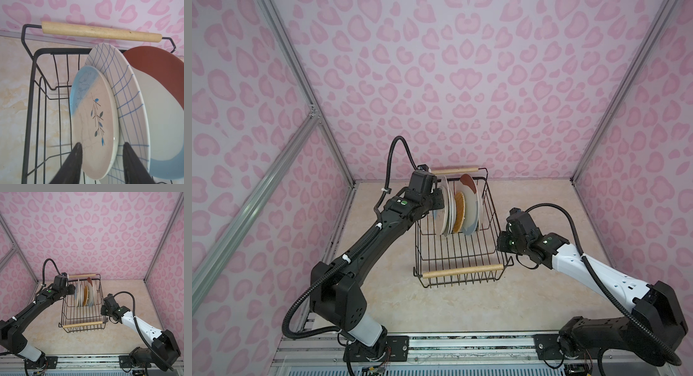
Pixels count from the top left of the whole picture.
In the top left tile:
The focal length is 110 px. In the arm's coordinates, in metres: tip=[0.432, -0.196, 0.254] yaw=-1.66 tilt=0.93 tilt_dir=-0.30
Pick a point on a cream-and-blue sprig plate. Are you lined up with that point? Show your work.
Cream-and-blue sprig plate: at (93, 110)
Spot straight below the gripper: (76, 144)
Offset right in the image ~ 0.012 m
Offset up in the image ~ 0.052 m
Image right, in the arm's axes = (cos(yaw), sin(yaw)) = (cos(-1.66), sin(-1.66)) = (-0.089, -0.996)
Image up, in the arm's axes = (-sin(yaw), cos(yaw)) = (0.996, -0.089)
Move = offset right * image right + offset up * image up = 0.012 * (-0.089, -0.996) + 0.052 * (0.996, -0.089) = (0.051, -0.017) m
Target = tip + move = (0.432, -0.196) + (0.051, -0.017) = (0.483, -0.213) m
Length of the move = sqrt(0.051**2 + (-0.017)**2) = 0.054 m
Lined up (within 0.02 m)? 0.054 >= 0.02, so no
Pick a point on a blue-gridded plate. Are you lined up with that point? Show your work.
Blue-gridded plate: at (125, 97)
Spot straight below the gripper: (76, 144)
Offset right in the image ~ 0.030 m
Offset up in the image ~ 0.048 m
Image right, in the arm's axes = (cos(yaw), sin(yaw)) = (cos(-1.66), sin(-1.66)) = (-0.089, -0.996)
Image up, in the arm's axes = (-sin(yaw), cos(yaw)) = (0.996, -0.089)
Move = offset right * image right + offset up * image up = 0.030 * (-0.089, -0.996) + 0.048 * (0.996, -0.089) = (0.045, -0.034) m
Target = tip + move = (0.432, -0.196) + (0.045, -0.034) = (0.477, -0.230) m
Length of the move = sqrt(0.045**2 + (-0.034)**2) = 0.056 m
Lined up (within 0.02 m)? 0.056 >= 0.02, so no
